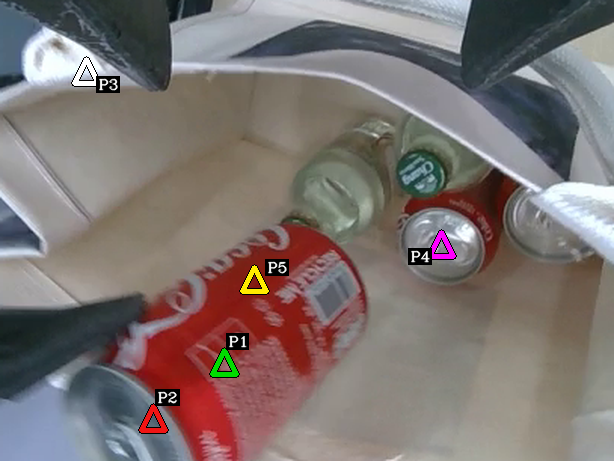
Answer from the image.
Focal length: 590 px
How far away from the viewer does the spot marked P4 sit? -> 38.2 cm
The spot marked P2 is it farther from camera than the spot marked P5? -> Nope
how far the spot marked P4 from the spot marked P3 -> 25.5 cm
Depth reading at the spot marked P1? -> 18.0 cm
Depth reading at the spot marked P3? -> 19.5 cm
